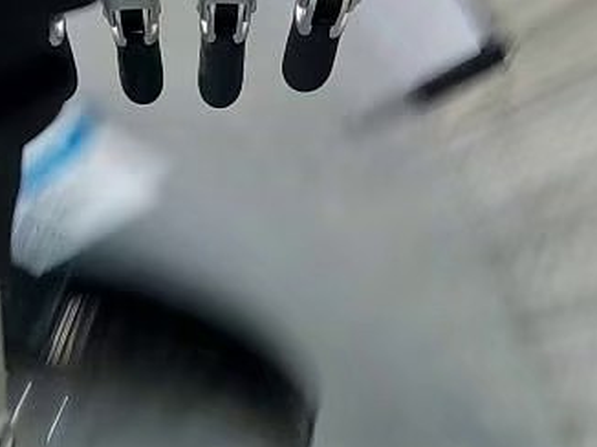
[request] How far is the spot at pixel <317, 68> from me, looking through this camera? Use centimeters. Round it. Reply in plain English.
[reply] Seen from the camera, the spot at pixel <317, 68> lies at a depth of 17 centimeters.
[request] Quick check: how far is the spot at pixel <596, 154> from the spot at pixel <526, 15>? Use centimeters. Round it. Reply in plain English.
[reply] The 3D distance between the spot at pixel <596, 154> and the spot at pixel <526, 15> comes to 23 centimeters.
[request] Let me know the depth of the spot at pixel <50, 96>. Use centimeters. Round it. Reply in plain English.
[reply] From where the picture was taken, the spot at pixel <50, 96> is about 7 centimeters away.
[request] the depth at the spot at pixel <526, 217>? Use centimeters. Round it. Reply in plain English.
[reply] Looking through the camera, the spot at pixel <526, 217> is about 66 centimeters away.
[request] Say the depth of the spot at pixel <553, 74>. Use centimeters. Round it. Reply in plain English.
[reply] The spot at pixel <553, 74> sits 74 centimeters from the camera.
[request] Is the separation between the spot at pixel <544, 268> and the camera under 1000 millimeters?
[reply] yep
